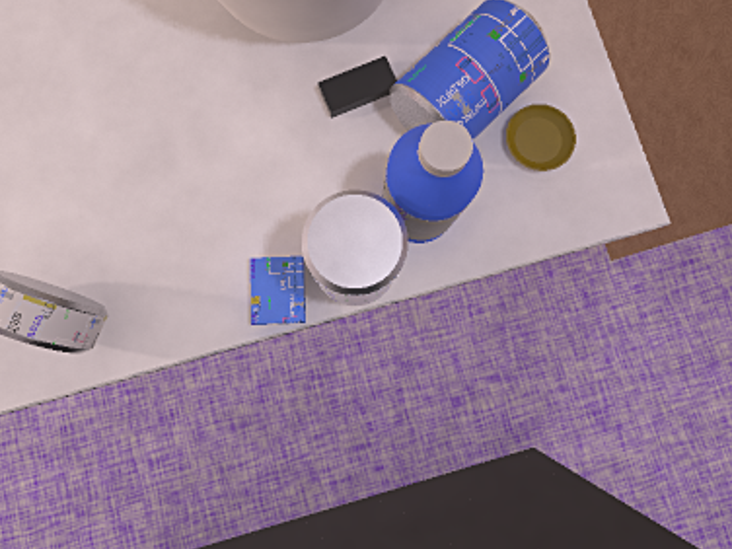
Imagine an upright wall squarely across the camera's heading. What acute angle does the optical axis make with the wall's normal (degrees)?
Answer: 84 degrees
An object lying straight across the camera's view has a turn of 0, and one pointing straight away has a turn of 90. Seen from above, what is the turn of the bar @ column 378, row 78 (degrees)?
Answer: 23 degrees
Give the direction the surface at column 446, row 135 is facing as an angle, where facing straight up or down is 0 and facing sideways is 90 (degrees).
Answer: 0 degrees
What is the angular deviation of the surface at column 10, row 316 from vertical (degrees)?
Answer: 85 degrees
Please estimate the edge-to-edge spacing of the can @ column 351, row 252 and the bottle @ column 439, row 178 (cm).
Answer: 0.8 cm
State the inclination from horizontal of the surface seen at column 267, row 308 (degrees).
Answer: 0 degrees
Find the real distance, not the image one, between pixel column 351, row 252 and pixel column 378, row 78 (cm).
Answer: 19.7 cm
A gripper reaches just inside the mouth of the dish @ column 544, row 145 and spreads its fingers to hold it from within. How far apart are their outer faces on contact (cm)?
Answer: 5.5 cm
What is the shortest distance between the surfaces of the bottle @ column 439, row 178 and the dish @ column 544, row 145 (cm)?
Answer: 5.7 cm
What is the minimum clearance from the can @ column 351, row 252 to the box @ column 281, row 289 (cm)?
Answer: 0.8 cm
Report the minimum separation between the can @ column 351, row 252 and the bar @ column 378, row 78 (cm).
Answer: 9.5 cm
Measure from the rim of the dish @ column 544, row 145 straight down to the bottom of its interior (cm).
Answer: 0.7 cm
